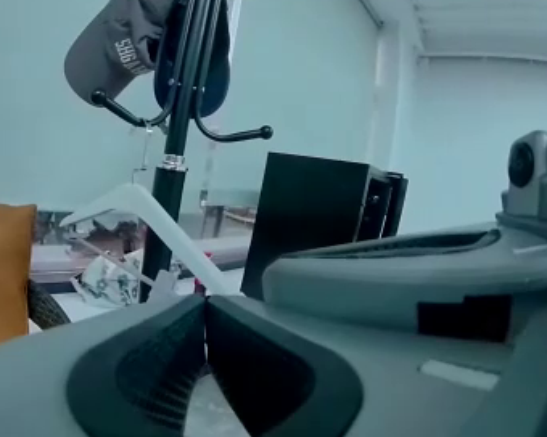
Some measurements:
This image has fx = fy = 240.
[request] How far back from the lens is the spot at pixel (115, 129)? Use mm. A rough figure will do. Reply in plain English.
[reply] Estimated at 616 mm.
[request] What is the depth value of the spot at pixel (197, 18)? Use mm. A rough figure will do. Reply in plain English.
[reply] About 284 mm.
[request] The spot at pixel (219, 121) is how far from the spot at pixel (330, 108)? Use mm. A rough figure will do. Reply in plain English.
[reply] Close to 961 mm.
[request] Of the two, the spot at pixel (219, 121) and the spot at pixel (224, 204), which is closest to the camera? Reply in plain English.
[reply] Closer: the spot at pixel (219, 121)
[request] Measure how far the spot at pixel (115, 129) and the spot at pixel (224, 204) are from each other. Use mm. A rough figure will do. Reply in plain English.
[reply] Roughly 570 mm.
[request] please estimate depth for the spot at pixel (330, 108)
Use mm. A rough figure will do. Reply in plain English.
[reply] The camera is 1576 mm from the spot at pixel (330, 108).
